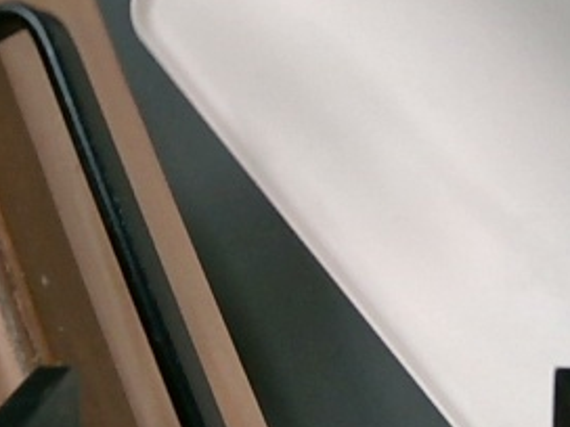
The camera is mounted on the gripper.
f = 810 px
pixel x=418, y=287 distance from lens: 46.6 centimeters
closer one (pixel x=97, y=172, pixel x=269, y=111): pixel x=97, y=172
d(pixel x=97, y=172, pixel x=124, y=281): 3.2 centimeters
